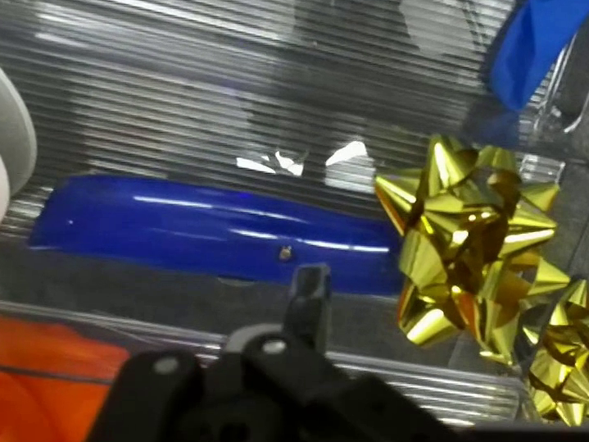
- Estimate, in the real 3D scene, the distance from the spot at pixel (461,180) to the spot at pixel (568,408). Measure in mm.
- About 136 mm, straight-line.
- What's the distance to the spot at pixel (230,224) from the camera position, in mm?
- Looks like 196 mm.
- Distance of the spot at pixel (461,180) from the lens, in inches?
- Its depth is about 6.8 in.
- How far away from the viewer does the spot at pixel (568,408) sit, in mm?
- The spot at pixel (568,408) sits about 244 mm away.
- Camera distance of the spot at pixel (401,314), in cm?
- The depth is 18.1 cm.
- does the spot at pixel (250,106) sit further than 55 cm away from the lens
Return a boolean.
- false
